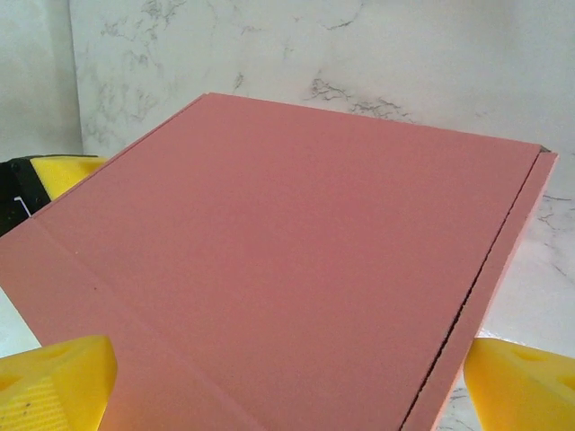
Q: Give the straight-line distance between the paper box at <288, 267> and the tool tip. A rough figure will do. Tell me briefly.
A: The straight-line distance between the gripper tips and the paper box at <288, 267> is 0.03m.
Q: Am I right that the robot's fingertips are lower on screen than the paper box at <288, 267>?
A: Yes.
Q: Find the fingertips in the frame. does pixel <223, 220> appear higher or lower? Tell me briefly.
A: Pixel <223, 220> is higher in the frame.
